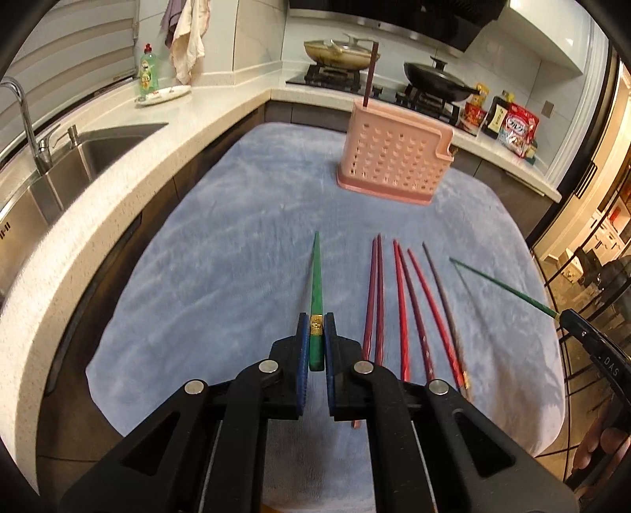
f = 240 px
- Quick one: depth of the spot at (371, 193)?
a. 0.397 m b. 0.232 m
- a.
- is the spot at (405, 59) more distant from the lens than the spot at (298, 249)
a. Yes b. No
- a.
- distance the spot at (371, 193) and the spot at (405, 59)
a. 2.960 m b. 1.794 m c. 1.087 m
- c.
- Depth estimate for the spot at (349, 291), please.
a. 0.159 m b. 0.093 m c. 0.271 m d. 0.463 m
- c.
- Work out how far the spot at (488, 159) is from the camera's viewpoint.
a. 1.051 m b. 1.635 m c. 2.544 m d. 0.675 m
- d.
